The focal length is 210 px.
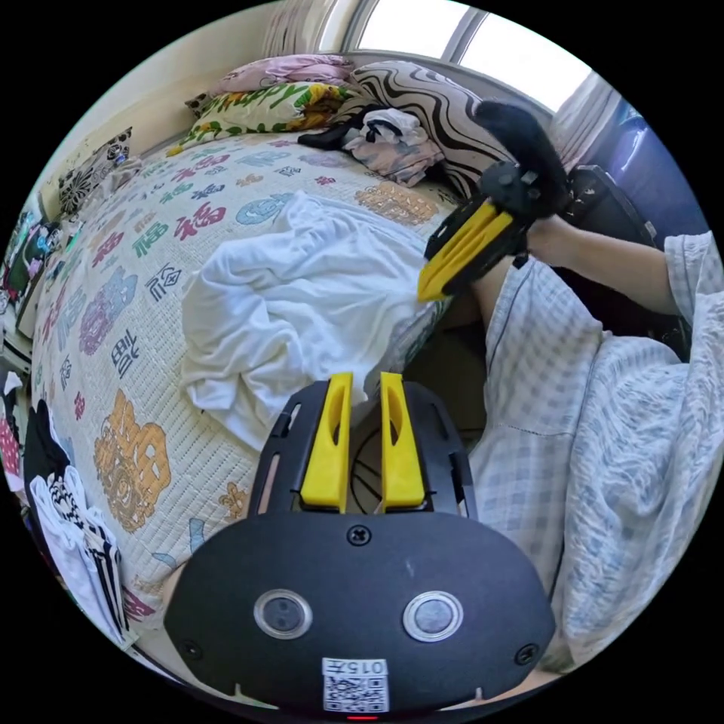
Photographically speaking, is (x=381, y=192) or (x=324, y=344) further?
(x=381, y=192)

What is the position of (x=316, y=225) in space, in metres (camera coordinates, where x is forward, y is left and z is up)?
(0.421, 0.118, 0.337)

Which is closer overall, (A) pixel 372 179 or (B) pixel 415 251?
(B) pixel 415 251

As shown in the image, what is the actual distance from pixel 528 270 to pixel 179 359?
745mm

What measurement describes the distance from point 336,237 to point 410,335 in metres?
0.274

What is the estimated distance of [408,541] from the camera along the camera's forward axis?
45mm

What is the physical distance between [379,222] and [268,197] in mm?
321

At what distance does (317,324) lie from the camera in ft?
1.174

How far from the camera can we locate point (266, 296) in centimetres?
34.0

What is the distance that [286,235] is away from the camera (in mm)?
395

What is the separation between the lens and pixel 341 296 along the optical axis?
1.242 ft

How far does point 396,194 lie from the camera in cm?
53.8

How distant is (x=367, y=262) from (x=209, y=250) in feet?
1.184

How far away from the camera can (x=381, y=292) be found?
407mm

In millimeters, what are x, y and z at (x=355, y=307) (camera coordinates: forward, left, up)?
(383, 21, 117)

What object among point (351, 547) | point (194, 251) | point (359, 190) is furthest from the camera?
point (359, 190)

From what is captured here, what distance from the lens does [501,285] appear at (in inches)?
17.10

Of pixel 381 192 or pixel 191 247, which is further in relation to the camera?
pixel 381 192

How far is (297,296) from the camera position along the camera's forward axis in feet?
1.173

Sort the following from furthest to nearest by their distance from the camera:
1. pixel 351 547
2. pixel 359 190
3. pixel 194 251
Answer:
pixel 359 190 → pixel 194 251 → pixel 351 547

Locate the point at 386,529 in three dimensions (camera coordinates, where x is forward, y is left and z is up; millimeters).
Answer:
(48, -5, -43)

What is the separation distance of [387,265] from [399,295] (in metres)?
0.077

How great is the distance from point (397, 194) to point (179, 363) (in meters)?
0.738
